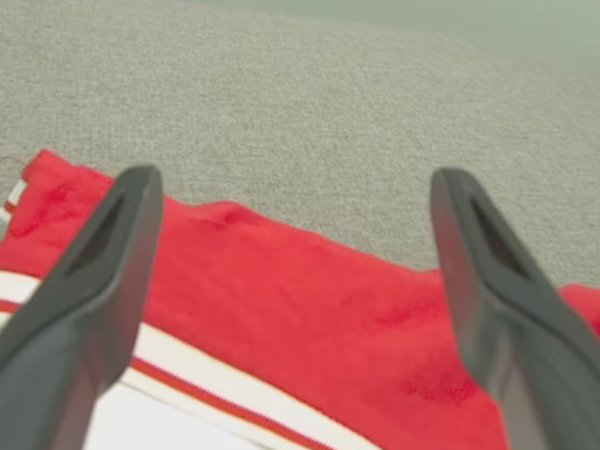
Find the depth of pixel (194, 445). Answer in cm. 18.3 cm.
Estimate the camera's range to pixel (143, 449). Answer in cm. 17.9 cm.
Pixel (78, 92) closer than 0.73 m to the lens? Yes.
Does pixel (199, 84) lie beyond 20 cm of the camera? Yes.
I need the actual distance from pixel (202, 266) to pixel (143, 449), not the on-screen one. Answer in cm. 5.8 cm.
